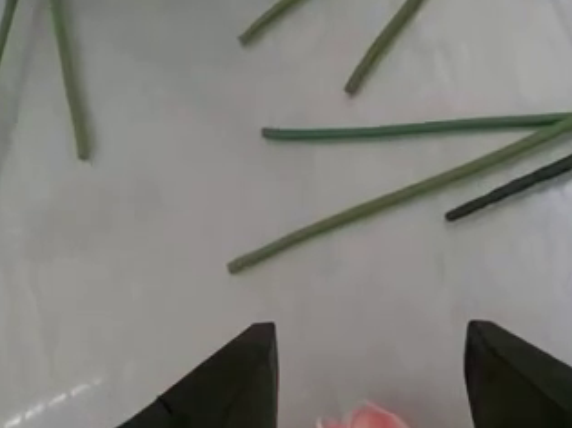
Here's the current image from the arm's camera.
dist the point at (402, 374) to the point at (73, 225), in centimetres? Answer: They're about 15.9cm apart.
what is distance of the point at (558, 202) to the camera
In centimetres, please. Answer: 19.9cm.
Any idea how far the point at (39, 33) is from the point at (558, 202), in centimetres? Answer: My estimate is 25.3cm.
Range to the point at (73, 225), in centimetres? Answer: About 26.8cm.
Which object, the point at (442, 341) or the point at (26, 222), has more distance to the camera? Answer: I'd go with the point at (26, 222).
